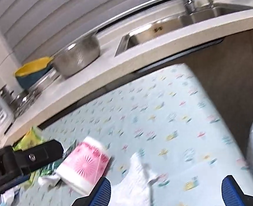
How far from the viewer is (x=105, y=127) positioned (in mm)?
413

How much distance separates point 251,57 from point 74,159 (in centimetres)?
60.4

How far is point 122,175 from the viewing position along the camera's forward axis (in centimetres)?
27.2

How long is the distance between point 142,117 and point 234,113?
0.462 meters

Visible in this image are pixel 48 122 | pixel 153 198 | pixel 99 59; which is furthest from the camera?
pixel 99 59

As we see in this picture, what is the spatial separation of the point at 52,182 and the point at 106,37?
0.903m

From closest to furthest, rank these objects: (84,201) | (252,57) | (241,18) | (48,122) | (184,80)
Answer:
(84,201), (184,80), (241,18), (252,57), (48,122)

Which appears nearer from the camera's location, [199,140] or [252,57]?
[199,140]

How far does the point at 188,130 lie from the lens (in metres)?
0.272

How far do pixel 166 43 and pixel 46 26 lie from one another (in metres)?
0.911

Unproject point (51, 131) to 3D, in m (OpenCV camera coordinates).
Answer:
(-0.270, 0.089, 0.609)

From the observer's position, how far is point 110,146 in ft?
1.143

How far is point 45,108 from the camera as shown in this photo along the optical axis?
2.025 ft

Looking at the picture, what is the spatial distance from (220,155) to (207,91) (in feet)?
1.389

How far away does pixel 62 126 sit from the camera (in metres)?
0.581

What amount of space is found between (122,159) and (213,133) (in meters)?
0.156

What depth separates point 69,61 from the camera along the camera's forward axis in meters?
0.734

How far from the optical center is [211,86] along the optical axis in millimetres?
573

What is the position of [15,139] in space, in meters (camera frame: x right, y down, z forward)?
(-0.503, 0.133, 0.694)

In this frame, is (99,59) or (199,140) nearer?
(199,140)

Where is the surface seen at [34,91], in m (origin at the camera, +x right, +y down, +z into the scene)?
(-0.519, -0.081, 0.940)

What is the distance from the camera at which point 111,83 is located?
1.889 feet

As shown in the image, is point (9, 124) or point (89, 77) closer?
point (89, 77)
